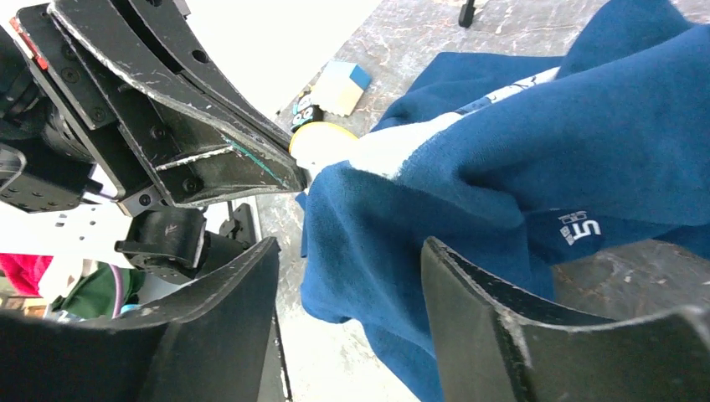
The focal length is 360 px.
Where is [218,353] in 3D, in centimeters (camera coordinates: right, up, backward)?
(-3.1, -3.4, -8.1)

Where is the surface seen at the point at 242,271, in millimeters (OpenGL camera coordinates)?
(-32, -20, -103)

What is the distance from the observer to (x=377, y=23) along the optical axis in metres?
0.519

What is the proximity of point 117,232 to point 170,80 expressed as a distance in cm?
29.6

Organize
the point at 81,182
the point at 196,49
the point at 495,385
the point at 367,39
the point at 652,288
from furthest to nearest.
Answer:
the point at 367,39 > the point at 81,182 > the point at 652,288 > the point at 196,49 > the point at 495,385

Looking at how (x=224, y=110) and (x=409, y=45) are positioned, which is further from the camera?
(x=409, y=45)

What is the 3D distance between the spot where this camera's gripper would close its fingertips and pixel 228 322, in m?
0.069

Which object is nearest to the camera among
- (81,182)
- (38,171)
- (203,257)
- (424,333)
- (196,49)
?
(424,333)

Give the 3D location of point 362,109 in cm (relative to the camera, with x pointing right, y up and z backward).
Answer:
(1.3, 11.9, -46.3)

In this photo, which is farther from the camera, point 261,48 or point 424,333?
point 261,48

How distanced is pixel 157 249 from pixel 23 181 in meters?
0.155

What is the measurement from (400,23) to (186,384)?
50.4 cm

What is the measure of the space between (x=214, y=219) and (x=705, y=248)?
0.599m

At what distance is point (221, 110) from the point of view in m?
0.157

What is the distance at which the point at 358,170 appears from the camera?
4.90 inches

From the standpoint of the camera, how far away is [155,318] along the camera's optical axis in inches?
2.68

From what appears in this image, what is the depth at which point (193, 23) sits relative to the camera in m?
0.540

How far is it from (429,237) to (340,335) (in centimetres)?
24.0

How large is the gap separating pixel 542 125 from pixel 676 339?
120mm

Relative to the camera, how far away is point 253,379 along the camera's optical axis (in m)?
0.109

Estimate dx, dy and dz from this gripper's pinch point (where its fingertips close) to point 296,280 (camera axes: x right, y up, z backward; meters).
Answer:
(-0.064, -0.074, -0.272)

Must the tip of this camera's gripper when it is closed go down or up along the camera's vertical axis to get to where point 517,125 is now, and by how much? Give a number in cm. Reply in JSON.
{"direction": "up", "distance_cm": 4.6}

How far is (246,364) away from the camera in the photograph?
0.102 metres

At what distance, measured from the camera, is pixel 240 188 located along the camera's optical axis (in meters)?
0.174

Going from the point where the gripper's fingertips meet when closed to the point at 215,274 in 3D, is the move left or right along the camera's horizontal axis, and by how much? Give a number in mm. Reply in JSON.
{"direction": "left", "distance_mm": 37}

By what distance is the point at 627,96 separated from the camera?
14.5 centimetres
